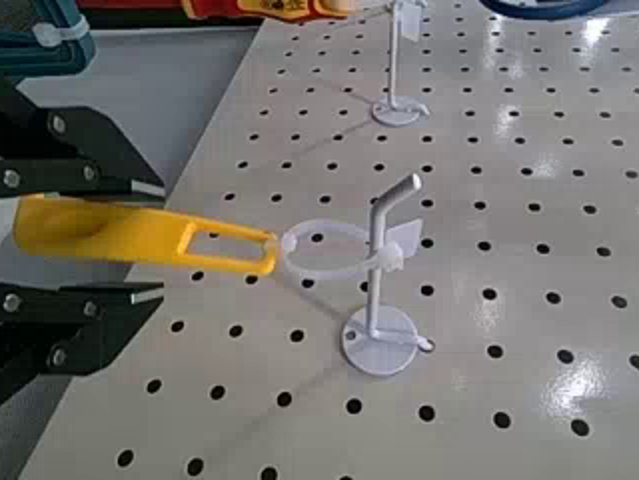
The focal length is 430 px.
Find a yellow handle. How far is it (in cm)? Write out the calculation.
Position in the image: (64, 227)
Endpoints: (143, 260), (148, 208)
Apparent size = √((148 - 143)² + (260 - 208)²) = 52 px
Physical size ≈ 1.7 cm
Distance = focal length · physical size / apparent size = 430 · 1.7 / 52 = 14.1 cm
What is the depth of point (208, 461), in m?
0.164
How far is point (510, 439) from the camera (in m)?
0.162
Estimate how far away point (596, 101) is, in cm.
29.1
